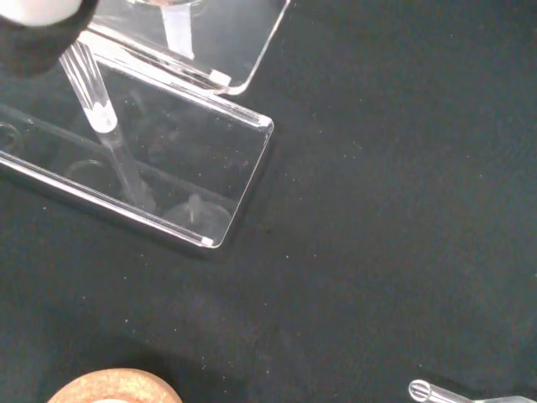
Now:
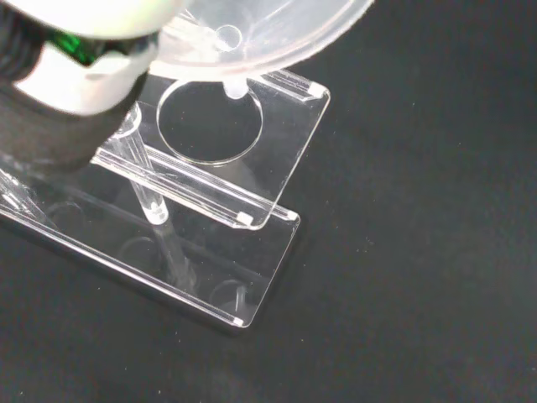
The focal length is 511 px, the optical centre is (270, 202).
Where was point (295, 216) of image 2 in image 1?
[268, 121]
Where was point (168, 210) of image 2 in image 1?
[116, 115]
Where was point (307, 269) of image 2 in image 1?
[284, 180]
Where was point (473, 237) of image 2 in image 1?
[467, 138]
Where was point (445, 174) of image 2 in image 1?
[435, 70]
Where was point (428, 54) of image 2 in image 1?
out of view
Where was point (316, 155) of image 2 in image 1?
[290, 51]
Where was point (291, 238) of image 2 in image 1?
[264, 147]
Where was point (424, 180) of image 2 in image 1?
[413, 78]
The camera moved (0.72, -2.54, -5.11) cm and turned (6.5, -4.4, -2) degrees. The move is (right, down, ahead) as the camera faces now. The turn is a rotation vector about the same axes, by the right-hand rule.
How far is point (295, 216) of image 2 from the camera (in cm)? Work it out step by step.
Same point in image 1: (268, 121)
Lens distortion: small
Without the rotation = (268, 121) rotated by (-6.5, 4.4, 2) degrees = (309, 180)
Parallax in y = 180 - 216 = -36 px
Pixels from centre = 180 - 202 = -22 px
Depth = (focal length × move down - pixels from centre × move ahead) / parallax = (511 × (-2.54) - (-22) × (-5.11)) / (-36) = (-1297.94 - 112.42) / (-36) = -1410.36 / (-36) = 39.2 cm
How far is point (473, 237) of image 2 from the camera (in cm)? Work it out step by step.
Same point in image 1: (467, 138)
Lens distortion: small
Without the rotation = (467, 138) rotated by (-6.5, 4.4, 2) degrees = (513, 203)
Parallax in x = 513 - 473 = 40 px
Pixels from centre = 513 - 270 = 243 px
Depth = (focal length × move right - pixels from centre × move ahead) / parallax = (511 × 0.72 - 243 × (-5.11)) / 40 = (367.92 - (-1241.73)) / 40 = 1609.65 / 40 = 40.2 cm
